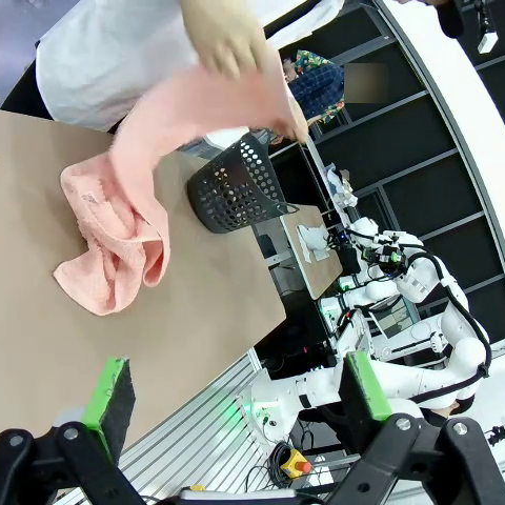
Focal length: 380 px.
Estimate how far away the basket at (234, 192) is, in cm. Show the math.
Actual size ~ 20.2 cm
Opposite edges: (217, 156), (253, 223)
Size in pixels = sqrt((253 - 217)**2 + (223 - 156)**2) = 76 px
Depth = focal length * actual size / size in pixels = 380 * 20.2 / 76 = 101.0 cm
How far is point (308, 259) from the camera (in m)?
2.240
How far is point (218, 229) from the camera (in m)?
1.054
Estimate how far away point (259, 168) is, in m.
1.119
